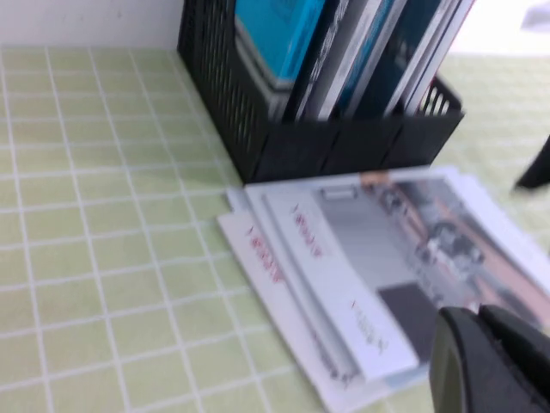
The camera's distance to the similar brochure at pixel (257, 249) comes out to 47.7 cm.
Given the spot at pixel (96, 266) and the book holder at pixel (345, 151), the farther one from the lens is the book holder at pixel (345, 151).
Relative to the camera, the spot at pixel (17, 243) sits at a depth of 41.8 cm.
